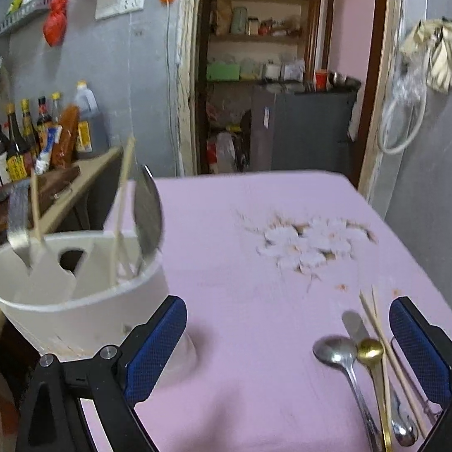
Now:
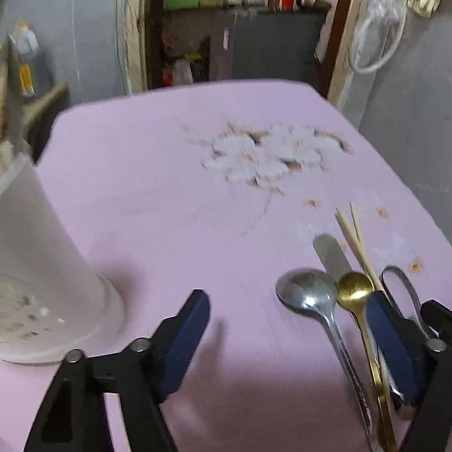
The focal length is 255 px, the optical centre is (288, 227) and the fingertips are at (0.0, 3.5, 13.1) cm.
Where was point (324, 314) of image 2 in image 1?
[347, 367]
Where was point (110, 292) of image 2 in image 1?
[190, 344]
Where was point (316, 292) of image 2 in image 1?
[342, 351]
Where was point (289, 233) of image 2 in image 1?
[324, 309]
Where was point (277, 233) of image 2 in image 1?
[315, 309]
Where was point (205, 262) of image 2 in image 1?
[262, 328]
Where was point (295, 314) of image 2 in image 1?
[325, 366]
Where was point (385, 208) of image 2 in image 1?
[399, 288]
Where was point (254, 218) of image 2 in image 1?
[298, 297]
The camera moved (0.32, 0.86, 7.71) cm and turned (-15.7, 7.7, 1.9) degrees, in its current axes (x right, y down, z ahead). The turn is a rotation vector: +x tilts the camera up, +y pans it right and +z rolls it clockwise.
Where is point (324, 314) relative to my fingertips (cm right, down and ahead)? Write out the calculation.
Same point in image 1: (347, 367)
Lens distortion: too large to triangulate
Depth ≈ 16.5 cm
Right of the camera ≈ 2.5 cm
Down from the camera ≈ 5.9 cm
Offset = (right, down, depth) - fingertips = (2.5, 5.9, 16.5) - (0.0, 3.5, 13.1) = (2.5, 2.4, 3.4) cm
Between the fingers? no
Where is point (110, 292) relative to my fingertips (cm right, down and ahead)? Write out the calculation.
Same point in image 1: (190, 344)
Lens distortion: too large to triangulate
Depth ≈ 13.8 cm
Right of the camera ≈ -12.0 cm
Down from the camera ≈ 4.5 cm
Offset = (right, down, depth) - fingertips = (-12.0, 4.5, 13.8) - (0.0, 3.5, 13.1) = (-12.0, 1.0, 0.7) cm
Between the fingers? no
